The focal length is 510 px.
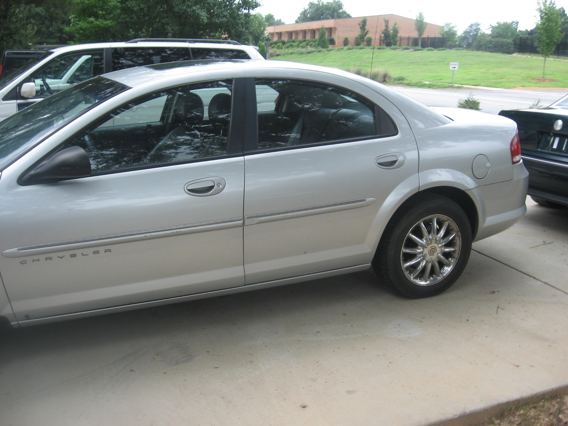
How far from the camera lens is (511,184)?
3762mm

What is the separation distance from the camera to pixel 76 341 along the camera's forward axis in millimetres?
3271

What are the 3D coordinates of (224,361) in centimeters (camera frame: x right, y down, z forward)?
(-36, 89, 305)

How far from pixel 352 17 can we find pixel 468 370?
72748mm

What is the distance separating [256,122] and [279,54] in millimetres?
54040

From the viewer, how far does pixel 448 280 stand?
12.5 ft

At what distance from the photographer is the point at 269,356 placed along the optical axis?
310 cm

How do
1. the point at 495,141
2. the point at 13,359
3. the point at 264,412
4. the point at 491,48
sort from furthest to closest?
the point at 491,48, the point at 495,141, the point at 13,359, the point at 264,412

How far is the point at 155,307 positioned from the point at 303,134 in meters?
1.66

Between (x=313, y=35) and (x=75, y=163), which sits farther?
(x=313, y=35)

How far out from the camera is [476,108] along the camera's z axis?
11.1 meters

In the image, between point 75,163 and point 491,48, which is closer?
point 75,163

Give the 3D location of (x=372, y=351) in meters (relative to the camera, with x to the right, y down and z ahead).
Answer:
(0.54, 0.85, 3.13)

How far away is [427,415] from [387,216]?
1298 millimetres

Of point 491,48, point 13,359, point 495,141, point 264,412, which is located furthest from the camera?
point 491,48

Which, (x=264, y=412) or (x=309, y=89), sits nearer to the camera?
(x=264, y=412)

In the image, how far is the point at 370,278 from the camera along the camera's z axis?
4203 millimetres

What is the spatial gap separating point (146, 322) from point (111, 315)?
0.29 meters

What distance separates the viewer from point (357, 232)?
11.1ft

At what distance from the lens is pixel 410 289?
12.1 feet

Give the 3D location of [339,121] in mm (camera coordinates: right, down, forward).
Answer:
(370, -605, 3381)

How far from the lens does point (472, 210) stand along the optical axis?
377cm

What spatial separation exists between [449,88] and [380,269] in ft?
97.6
